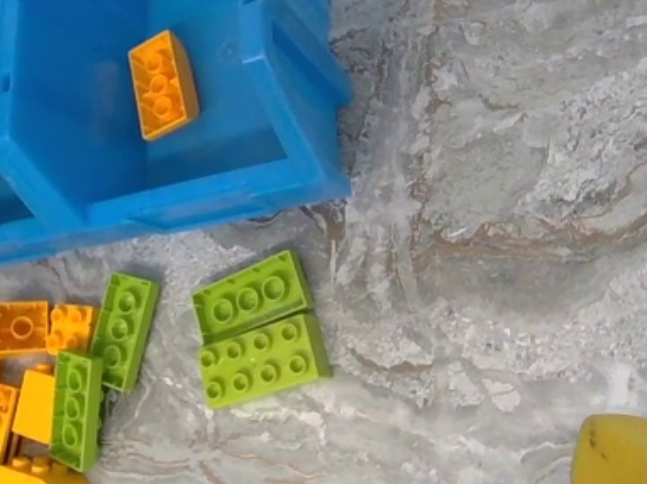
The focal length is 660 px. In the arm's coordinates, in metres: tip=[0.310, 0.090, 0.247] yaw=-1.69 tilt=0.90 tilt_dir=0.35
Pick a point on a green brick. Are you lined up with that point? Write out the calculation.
Green brick: pixel (276, 357)
Spot straight below the gripper: (518, 434)
Gap right in the picture ≈ -0.104 m
Gap up in the picture ≈ 0.038 m
Picture right, in the arm's axes = (cos(yaw), sin(yaw)) = (cos(-1.69), sin(-1.69)) = (-0.119, -0.993)
Picture up, in the arm's axes = (-sin(yaw), cos(yaw)) = (0.993, -0.119)
Move = gap right * picture right + gap up * picture up = -0.104 * (-0.119, -0.993) + 0.038 * (0.993, -0.119) = (0.050, 0.099) m
Goal = tip + move = (0.310, 0.090) + (0.050, 0.099) = (0.360, 0.189) m
Distance to move = sqrt(0.050^2 + 0.099^2) = 0.111 m
Lined up (within 0.02 m)? 0.111 >= 0.02, so no
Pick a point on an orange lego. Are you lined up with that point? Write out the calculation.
Orange lego: pixel (166, 100)
Spot straight below the gripper: (518, 434)
Gap right in the picture ≈ -0.166 m
Gap up in the picture ≈ 0.192 m
Picture right, in the arm's axes = (cos(yaw), sin(yaw)) = (cos(-1.69), sin(-1.69)) = (-0.119, -0.993)
Picture up, in the arm's axes = (-sin(yaw), cos(yaw)) = (0.993, -0.119)
Move = gap right * picture right + gap up * picture up = -0.166 * (-0.119, -0.993) + 0.192 * (0.993, -0.119) = (0.210, 0.142) m
Goal = tip + move = (0.310, 0.090) + (0.210, 0.142) = (0.520, 0.232) m
Distance to move = sqrt(0.210^2 + 0.142^2) = 0.254 m
Lined up (within 0.02 m)? 0.254 >= 0.02, so no
